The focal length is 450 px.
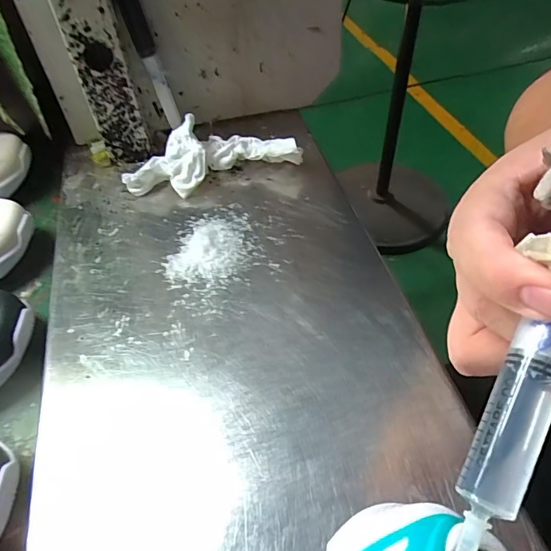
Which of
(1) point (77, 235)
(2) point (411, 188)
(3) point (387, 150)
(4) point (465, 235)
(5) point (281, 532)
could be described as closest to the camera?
(4) point (465, 235)

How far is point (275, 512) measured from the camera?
221 mm

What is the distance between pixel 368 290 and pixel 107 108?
25.9cm

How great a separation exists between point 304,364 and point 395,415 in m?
0.06

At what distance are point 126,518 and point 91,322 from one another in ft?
0.42

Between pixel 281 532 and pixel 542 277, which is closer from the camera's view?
pixel 542 277

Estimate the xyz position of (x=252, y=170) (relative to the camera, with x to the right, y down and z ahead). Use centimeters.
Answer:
(-2.0, -9.4, 40.0)

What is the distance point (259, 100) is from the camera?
17.33 inches

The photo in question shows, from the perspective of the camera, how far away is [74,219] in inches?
14.23

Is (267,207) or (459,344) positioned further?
(267,207)

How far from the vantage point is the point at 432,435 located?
24.1 centimetres

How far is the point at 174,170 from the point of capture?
37.4 centimetres

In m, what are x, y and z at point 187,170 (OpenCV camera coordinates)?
(-0.073, -0.087, 0.370)

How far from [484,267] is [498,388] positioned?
0.04m

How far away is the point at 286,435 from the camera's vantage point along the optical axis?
0.24m

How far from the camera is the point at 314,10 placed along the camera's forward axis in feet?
1.28

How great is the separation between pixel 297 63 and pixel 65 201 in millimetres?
246

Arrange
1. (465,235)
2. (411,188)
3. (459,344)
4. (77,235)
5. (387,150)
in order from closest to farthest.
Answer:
(465,235), (459,344), (77,235), (387,150), (411,188)

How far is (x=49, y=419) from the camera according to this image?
0.850 feet

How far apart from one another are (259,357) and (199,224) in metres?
0.13

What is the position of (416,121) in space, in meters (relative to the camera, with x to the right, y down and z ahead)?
(0.452, -0.493, 1.429)

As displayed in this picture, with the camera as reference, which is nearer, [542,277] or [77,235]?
[542,277]

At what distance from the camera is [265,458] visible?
0.775ft
